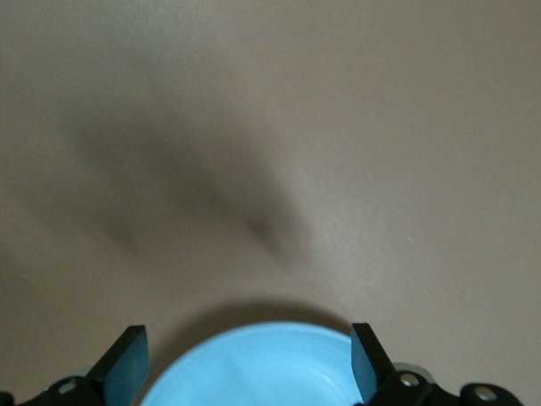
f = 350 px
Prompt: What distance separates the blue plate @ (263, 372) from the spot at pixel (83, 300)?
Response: My estimate is 13.1 cm.

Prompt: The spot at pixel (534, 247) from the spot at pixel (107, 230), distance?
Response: About 30.0 cm apart.

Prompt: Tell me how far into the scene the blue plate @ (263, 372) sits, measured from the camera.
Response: That's 23.7 cm.

